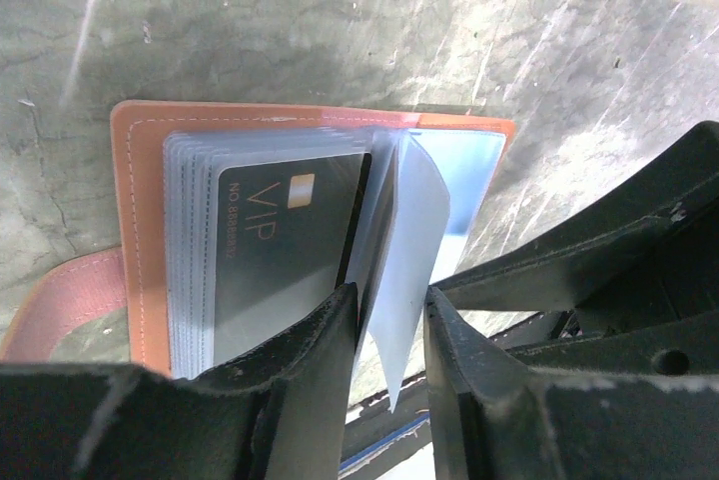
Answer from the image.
**Is it accurate to tell a viewer of this photo that the light blue leaf at (412, 241) sits on the right side of the dark credit card marked VIP at (286, 235)?**
yes

**To push the dark credit card marked VIP at (286, 235) closer to the light blue leaf at (412, 241), which way in the camera image should the gripper shove it, right or left?**
right

